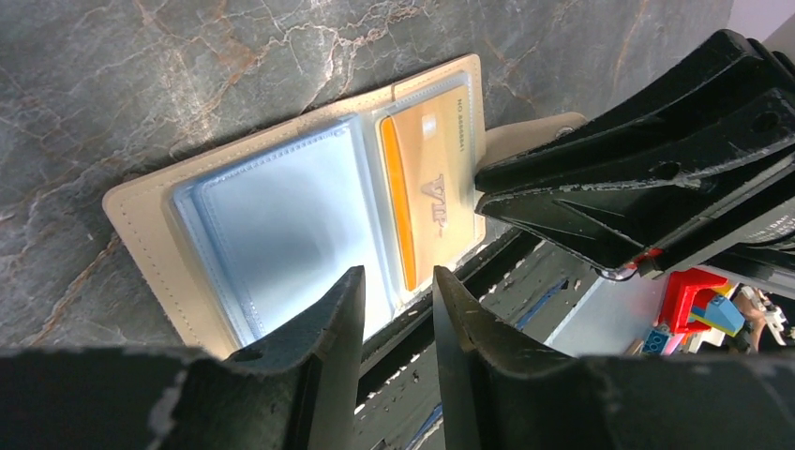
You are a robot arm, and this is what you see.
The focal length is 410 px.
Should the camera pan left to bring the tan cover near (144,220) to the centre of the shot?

yes

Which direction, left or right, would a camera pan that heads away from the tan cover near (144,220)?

right

